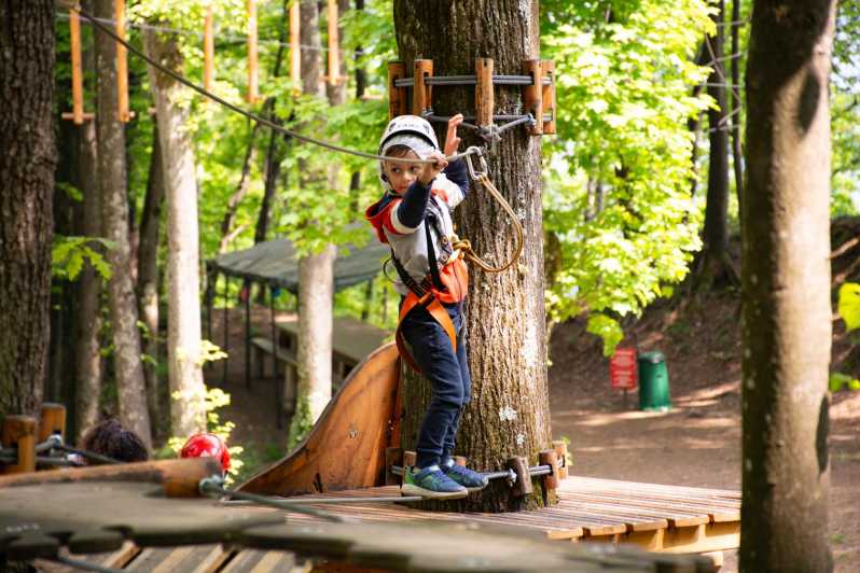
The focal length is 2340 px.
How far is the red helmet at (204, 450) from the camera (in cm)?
1139.8
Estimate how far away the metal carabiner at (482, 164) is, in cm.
1027.3
